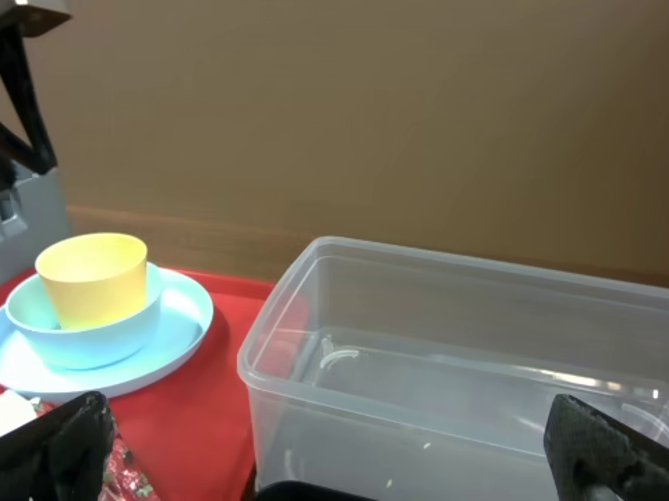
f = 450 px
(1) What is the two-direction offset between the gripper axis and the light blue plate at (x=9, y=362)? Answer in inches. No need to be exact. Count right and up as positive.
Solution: [-10, -6]
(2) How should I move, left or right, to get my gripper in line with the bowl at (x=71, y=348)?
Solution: left
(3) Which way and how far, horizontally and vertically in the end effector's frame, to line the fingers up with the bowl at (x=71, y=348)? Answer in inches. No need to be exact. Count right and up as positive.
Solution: [-7, -5]
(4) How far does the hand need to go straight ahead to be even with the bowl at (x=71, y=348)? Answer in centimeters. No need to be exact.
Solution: 19
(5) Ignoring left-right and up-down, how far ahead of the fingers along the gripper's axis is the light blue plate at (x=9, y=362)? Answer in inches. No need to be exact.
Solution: 8
